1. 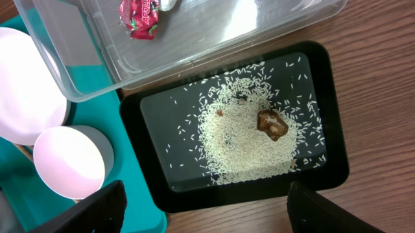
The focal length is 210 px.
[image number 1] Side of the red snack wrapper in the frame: left.
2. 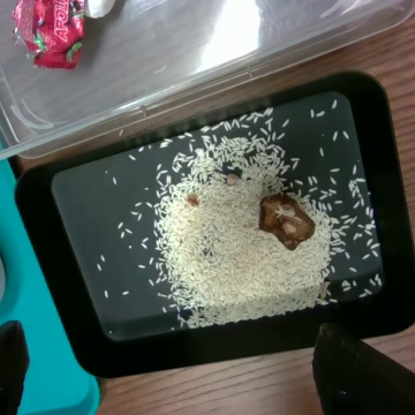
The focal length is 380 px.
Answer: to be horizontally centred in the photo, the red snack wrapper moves right.
